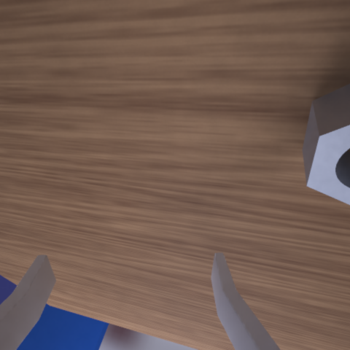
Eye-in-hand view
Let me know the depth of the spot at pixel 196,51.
8.4 centimetres
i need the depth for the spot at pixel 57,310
198.0 centimetres
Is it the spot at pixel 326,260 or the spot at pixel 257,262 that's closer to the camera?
The spot at pixel 326,260
